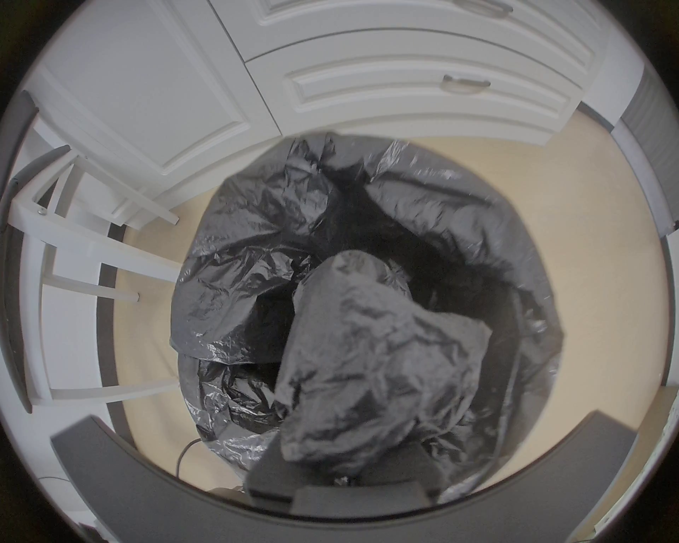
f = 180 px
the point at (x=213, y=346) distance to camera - 3.7 inches.
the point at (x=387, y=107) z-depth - 11.5 inches.
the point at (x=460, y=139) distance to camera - 14.0 inches.
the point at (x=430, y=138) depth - 14.6 inches.
